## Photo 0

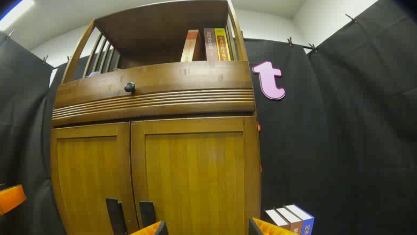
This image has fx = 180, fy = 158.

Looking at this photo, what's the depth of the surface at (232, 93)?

39.4 cm

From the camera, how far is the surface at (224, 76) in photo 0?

41.3 cm

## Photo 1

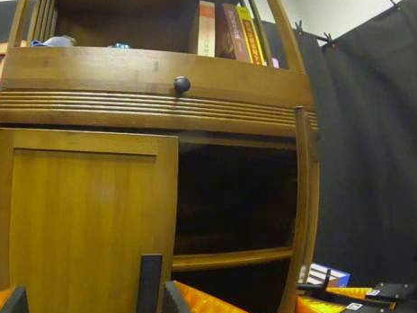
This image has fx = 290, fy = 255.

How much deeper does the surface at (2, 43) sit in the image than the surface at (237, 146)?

31.8 cm

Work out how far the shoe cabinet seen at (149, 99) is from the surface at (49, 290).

38.1 cm

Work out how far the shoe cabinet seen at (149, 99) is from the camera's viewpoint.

44.5 cm

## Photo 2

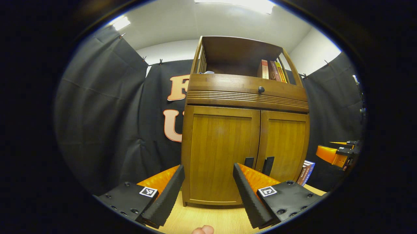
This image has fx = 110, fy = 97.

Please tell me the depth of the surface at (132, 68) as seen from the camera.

76.0 cm

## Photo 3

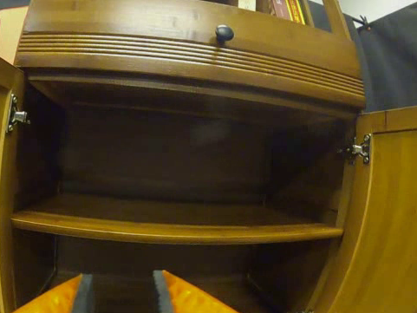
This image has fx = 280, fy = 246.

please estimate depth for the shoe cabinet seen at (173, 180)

72.3 cm

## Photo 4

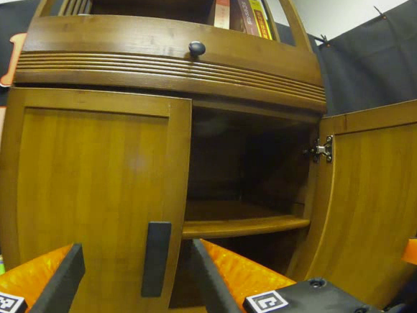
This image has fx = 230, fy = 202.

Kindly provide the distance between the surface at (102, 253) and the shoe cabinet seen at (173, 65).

34.7 cm

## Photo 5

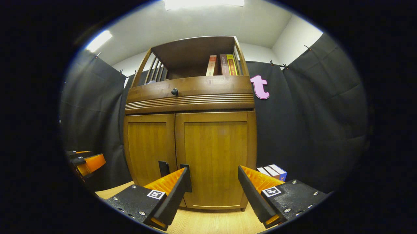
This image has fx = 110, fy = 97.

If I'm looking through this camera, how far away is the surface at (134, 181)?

34.8 cm

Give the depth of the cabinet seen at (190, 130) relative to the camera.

35.0 cm

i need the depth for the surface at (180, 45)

53.4 cm

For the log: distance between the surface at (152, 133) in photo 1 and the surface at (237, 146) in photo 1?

14.9 cm

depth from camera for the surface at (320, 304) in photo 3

45.5 cm

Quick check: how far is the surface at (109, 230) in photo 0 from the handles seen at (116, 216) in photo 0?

9.2 cm

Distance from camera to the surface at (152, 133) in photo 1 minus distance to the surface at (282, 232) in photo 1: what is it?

-18.8 cm

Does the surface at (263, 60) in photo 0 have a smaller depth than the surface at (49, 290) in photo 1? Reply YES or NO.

NO

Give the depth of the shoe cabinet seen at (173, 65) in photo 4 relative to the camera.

33.2 cm

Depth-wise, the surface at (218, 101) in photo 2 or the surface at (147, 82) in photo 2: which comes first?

The surface at (218, 101) in photo 2

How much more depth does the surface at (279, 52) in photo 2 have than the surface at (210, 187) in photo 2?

15.6 cm

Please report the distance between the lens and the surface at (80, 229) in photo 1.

37.7 cm

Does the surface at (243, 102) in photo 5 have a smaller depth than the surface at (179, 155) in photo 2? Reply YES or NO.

YES

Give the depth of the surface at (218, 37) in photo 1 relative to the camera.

74.4 cm

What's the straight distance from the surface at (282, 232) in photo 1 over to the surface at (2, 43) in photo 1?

118.0 cm

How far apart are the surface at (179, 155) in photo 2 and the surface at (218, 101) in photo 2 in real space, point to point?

79.9 cm

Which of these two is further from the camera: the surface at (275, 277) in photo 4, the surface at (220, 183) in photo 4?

The surface at (220, 183) in photo 4

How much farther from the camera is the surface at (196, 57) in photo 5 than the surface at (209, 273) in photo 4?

58.2 cm

